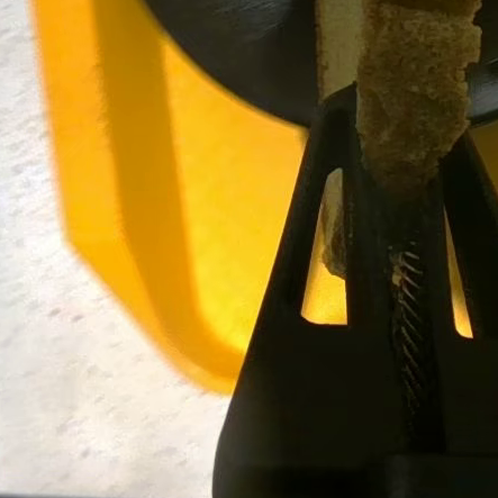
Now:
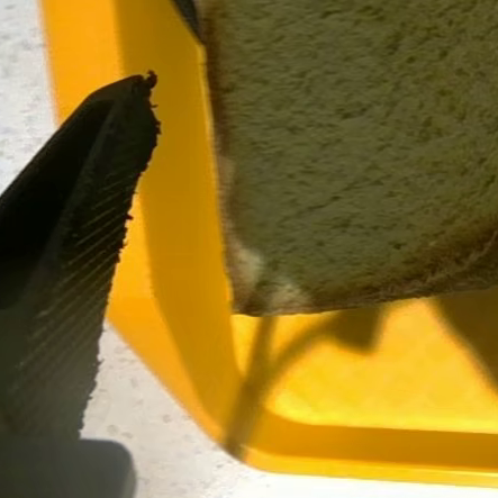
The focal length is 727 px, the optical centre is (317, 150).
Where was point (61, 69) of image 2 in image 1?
[48, 56]
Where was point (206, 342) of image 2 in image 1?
[169, 279]
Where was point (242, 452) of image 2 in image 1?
[202, 379]
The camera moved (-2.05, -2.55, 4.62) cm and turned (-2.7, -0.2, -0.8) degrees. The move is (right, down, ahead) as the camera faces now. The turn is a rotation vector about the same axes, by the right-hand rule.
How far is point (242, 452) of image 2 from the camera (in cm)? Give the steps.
In image 1: (202, 379)
Lens distortion: small
With the camera's turn undone = (202, 379) rotated by (2.7, 0.2, 0.8) degrees = (203, 340)
Parallax in y = 340 - 452 = -112 px
Pixels from centre = 340 - 150 = 190 px
Depth = (focal length · move down - pixels from centre · move ahead) / parallax = (727 · (-2.55) - 190 · 4.62) / (-112) = (-1853.85 - 877.8) / (-112) = -2731.65 / (-112) = 24.4 cm
